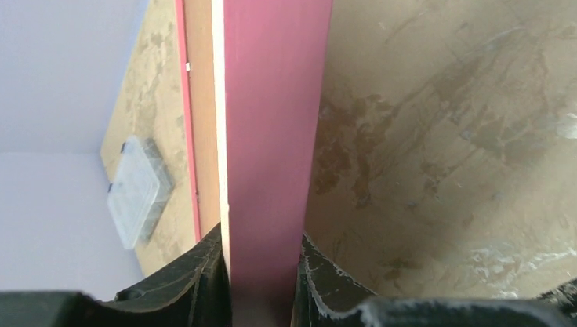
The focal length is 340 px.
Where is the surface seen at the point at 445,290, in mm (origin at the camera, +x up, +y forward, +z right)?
(-111, 292, 137)

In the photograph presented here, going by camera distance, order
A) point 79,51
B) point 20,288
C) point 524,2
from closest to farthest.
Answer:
point 524,2
point 20,288
point 79,51

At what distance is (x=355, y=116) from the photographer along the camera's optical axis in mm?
345

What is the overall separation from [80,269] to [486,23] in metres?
0.774

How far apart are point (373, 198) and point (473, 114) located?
0.116 m

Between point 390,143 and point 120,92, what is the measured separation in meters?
0.655

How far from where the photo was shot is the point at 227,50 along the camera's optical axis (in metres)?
0.061

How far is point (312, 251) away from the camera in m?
0.103

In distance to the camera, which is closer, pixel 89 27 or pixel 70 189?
pixel 89 27

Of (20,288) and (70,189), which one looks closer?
(20,288)

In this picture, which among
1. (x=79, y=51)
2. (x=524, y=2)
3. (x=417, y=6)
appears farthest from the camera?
(x=79, y=51)

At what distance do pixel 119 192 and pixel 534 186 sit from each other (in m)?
0.671

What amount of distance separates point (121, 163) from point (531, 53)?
652 millimetres

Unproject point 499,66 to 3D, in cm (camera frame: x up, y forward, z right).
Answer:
(7.4, 25.9, 16.0)

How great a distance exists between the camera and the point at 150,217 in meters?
0.624

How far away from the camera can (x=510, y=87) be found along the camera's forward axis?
0.836ft

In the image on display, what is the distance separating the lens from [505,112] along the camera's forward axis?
258 mm

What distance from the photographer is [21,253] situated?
0.624 m

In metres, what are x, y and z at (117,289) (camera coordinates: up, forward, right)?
(-0.261, 0.677, -0.355)

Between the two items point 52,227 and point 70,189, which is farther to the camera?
point 70,189

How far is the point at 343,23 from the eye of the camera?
34.9 centimetres

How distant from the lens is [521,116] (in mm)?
251

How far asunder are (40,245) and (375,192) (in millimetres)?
678
